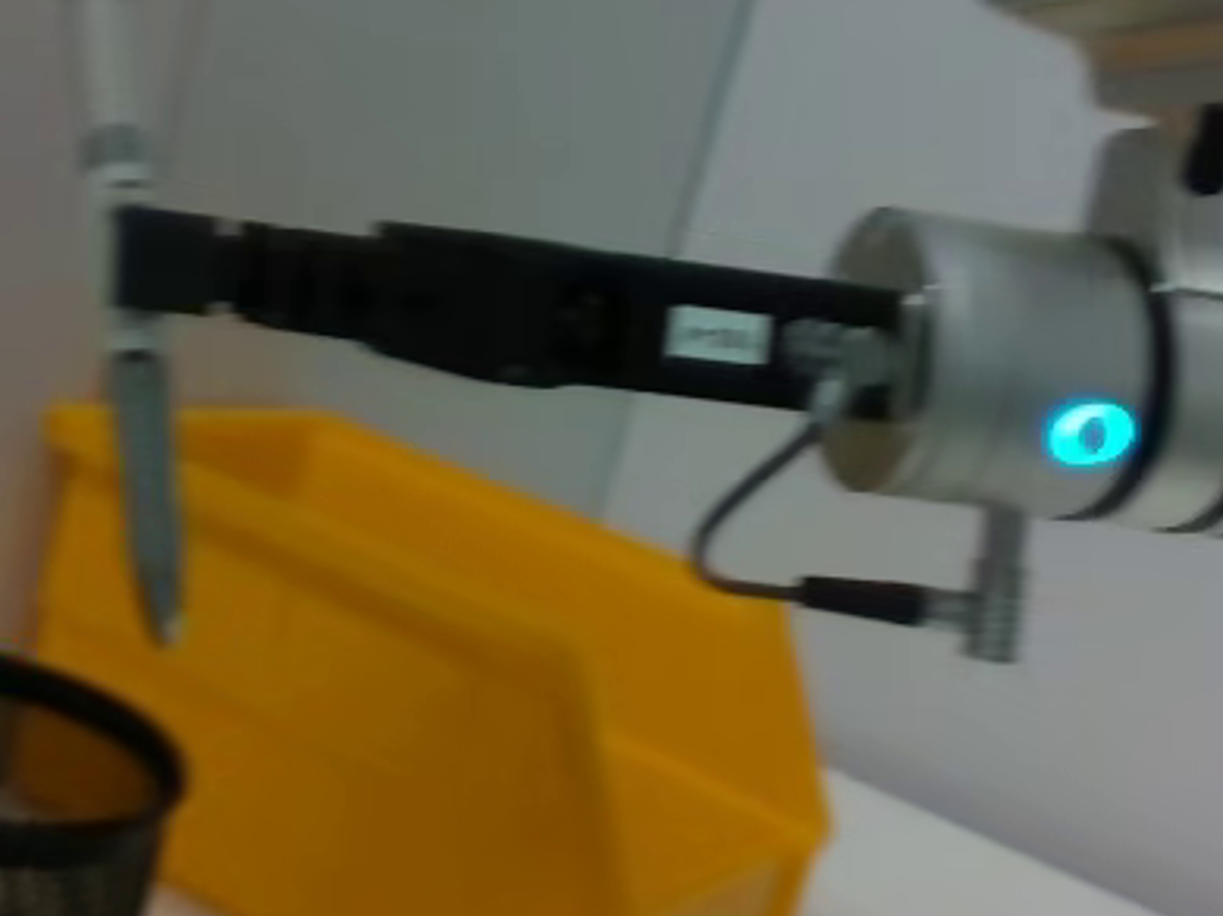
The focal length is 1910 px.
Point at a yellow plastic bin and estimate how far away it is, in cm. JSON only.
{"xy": [506, 782], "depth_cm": 47.7}
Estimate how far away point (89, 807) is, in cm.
38.1
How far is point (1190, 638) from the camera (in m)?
0.81
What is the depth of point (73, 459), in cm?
55.7
